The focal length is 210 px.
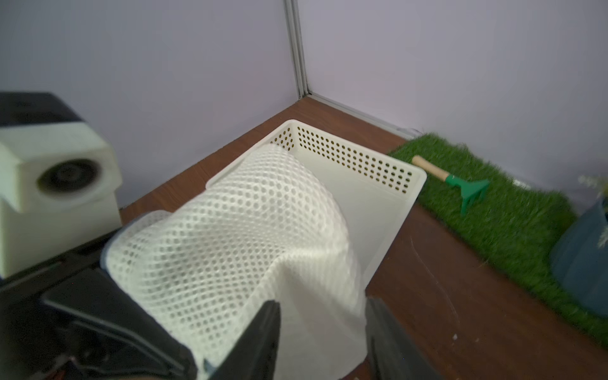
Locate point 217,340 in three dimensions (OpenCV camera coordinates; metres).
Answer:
(-0.046, 0.065, 0.099)

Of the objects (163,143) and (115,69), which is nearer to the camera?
(115,69)

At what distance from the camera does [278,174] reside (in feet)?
0.385

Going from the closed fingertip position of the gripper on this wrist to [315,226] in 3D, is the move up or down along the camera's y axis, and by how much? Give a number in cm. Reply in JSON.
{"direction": "up", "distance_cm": 3.3}

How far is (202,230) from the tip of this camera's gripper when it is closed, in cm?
6.3

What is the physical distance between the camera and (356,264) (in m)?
0.113

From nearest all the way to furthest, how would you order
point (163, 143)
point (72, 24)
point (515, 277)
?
point (515, 277)
point (72, 24)
point (163, 143)

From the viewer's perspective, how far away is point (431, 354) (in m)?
0.293

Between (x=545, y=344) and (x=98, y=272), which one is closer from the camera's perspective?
(x=98, y=272)

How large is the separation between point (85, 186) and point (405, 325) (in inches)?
14.91

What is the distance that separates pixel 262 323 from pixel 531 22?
518mm

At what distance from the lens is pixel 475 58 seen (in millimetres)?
399

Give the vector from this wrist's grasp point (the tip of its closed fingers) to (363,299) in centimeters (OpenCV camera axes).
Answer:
(2.6, 0.4, 2.1)

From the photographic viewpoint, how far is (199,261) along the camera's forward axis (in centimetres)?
10.3

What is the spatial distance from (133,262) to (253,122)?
0.678m

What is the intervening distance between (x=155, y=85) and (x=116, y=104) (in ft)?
0.296

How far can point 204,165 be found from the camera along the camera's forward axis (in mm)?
598

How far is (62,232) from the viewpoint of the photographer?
0.110 meters

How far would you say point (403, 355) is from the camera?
0.064 m

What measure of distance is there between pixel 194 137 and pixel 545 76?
2.531 feet

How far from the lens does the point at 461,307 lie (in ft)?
1.071

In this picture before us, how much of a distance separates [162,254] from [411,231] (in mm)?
415

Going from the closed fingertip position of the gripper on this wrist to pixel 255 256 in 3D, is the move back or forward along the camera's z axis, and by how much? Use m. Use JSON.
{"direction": "forward", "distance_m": 0.027}

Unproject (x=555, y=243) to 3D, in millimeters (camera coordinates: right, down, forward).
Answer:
(383, 76, 335)

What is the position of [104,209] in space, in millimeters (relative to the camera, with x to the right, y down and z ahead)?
(-117, 10, 118)

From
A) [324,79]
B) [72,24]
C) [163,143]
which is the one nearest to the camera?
[72,24]
